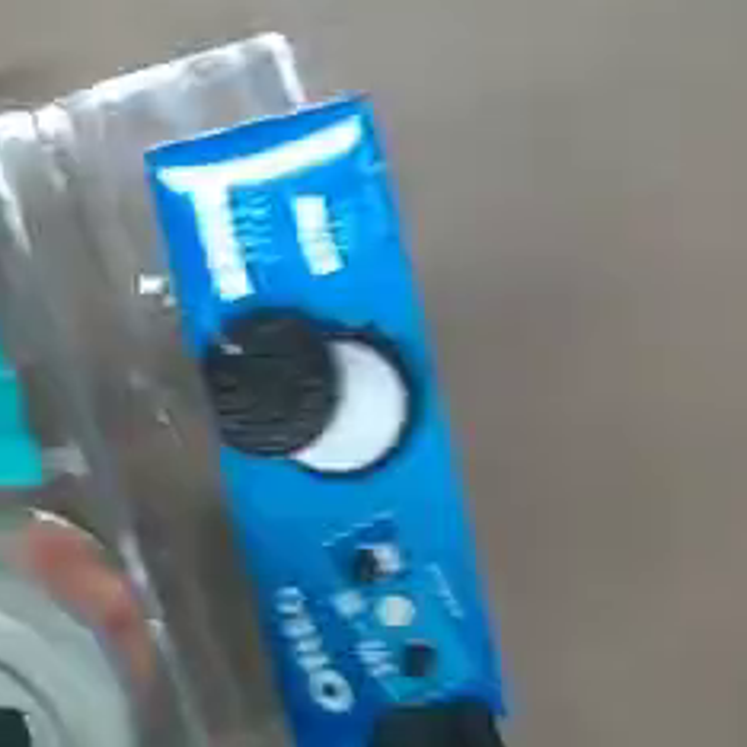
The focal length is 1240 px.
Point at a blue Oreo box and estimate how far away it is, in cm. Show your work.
Location: (276, 209)
Edge pixels: (221, 460), (441, 405)
Size in pixels = √((441 − 221)² + (460 − 405)²) = 227 px
Physical size ≈ 6.0 cm
Distance from the camera = focal length × physical size / size in pixels = 1240 × 6.0 / 227 = 32.8 cm
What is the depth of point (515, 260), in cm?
40.8
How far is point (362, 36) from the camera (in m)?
0.396
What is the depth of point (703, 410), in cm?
41.8
